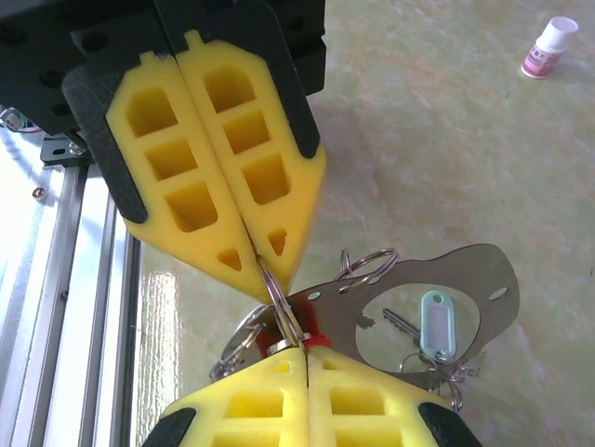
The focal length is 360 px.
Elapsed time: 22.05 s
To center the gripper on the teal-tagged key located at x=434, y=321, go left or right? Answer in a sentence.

Aligning the TCP with the teal-tagged key located at x=434, y=321 requires a shift to the right.

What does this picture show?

Two yellow robotic grippers meet at a metal ring above a greenish marbled surface, next to a flat metal piece and a key with a tag.

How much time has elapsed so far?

22.05 seconds have elapsed.

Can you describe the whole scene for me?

Two yellow grippers with black backing, one from the top and one from the bottom, come together around a metal ring on a greenish marbled surface. Beside them lie a flat, curved metal piece with a large opening, more metal rings, and a key with a pale teal-edged tag. A small white-capped bottle stands at the upper right, and metal rails run along the left side.

